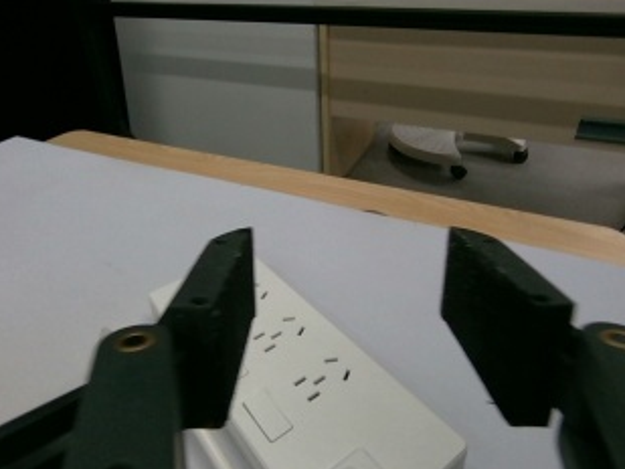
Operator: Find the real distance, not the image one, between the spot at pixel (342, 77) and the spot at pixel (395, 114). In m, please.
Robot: Straight line: 0.219 m.
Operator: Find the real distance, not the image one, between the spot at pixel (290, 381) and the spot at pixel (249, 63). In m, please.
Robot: Straight line: 1.404 m.
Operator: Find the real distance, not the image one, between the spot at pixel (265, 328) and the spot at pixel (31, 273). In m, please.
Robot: Straight line: 0.233 m.
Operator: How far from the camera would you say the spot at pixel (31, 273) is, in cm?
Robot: The spot at pixel (31, 273) sits about 37.6 cm away.
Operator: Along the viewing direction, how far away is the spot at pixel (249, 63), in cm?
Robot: 147.3 cm.
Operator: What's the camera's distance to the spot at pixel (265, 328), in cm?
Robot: Its depth is about 28.3 cm.
